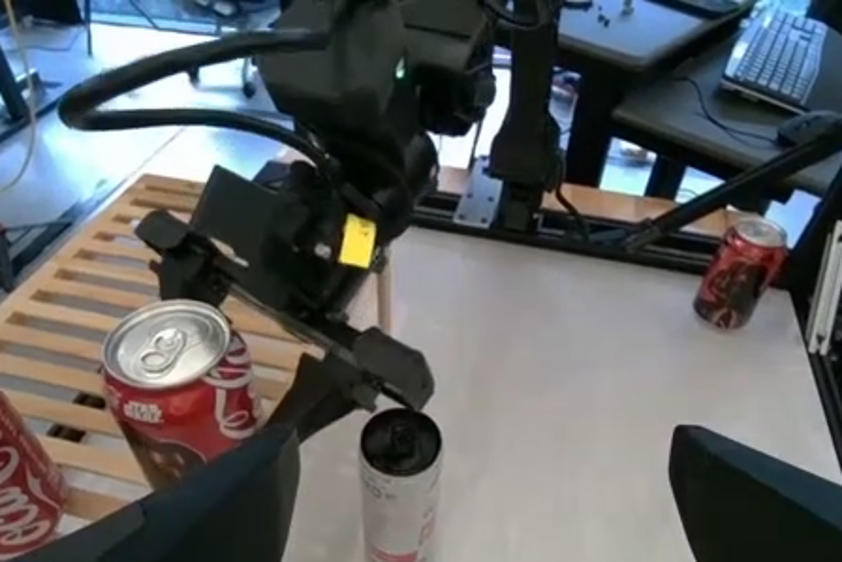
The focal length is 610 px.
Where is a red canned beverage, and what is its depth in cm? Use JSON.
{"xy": [745, 265], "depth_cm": 65.0}
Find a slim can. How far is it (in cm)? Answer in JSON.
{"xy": [403, 438], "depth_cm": 40.2}
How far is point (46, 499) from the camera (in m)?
0.299
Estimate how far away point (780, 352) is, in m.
0.695
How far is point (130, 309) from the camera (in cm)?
46.0
